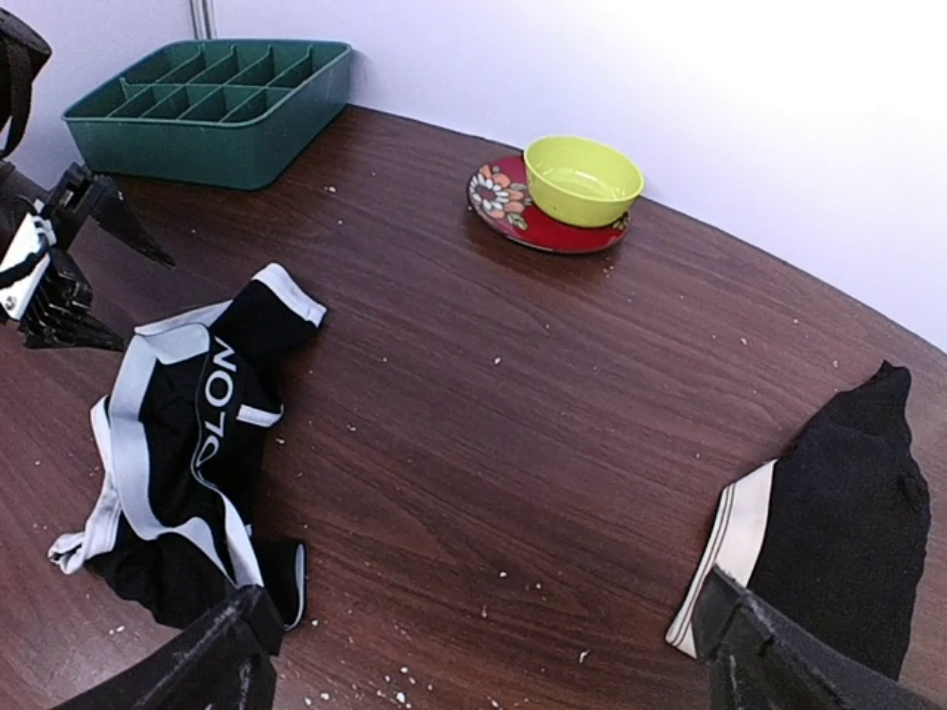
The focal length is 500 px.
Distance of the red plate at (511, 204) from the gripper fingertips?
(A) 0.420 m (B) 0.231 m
(A)
